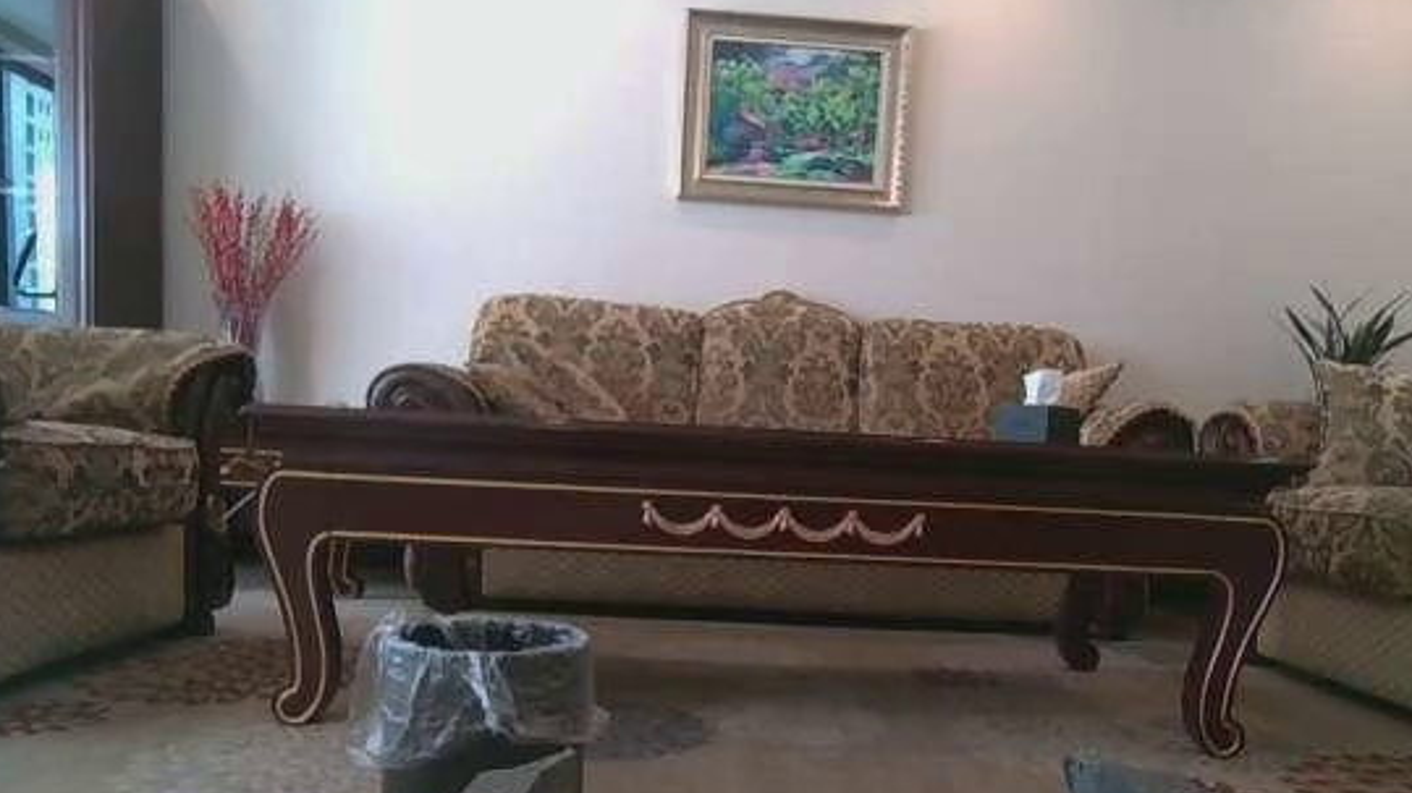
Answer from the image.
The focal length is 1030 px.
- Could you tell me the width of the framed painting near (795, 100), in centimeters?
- 76.5 cm.
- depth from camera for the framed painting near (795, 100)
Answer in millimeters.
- 3596 mm.
